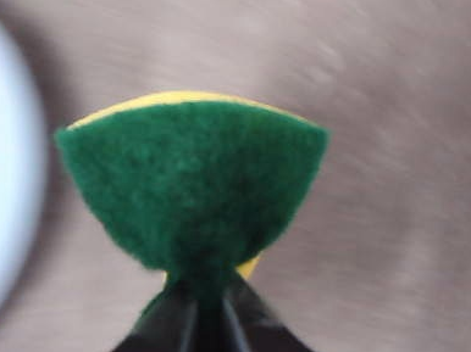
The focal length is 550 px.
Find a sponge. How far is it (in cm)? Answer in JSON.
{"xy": [193, 177], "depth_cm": 12.3}
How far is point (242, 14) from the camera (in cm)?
25.0
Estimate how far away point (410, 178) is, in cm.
22.9
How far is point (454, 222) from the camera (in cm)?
22.5
